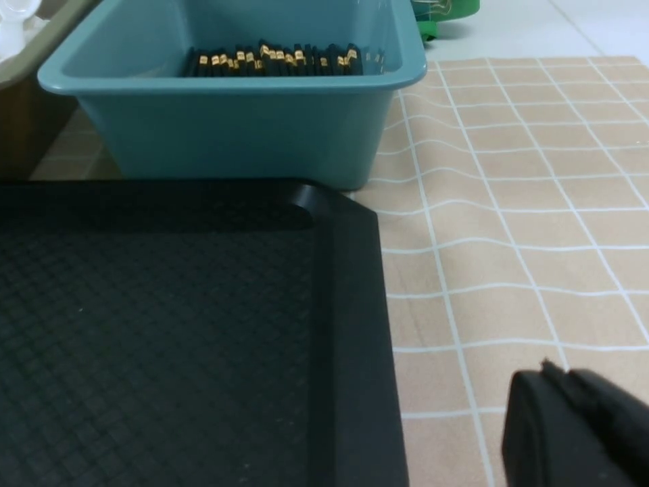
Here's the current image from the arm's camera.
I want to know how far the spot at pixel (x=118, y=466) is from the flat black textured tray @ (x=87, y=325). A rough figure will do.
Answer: ~9 centimetres
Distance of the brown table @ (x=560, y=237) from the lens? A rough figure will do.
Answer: I'd say 38 centimetres.
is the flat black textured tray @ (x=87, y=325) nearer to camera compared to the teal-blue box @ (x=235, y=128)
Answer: yes
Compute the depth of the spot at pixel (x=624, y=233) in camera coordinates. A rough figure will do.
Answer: 38 centimetres, roughly.
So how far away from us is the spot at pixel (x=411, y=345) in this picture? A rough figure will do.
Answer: Estimated at 31 centimetres.
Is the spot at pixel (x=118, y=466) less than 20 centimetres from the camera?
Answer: no
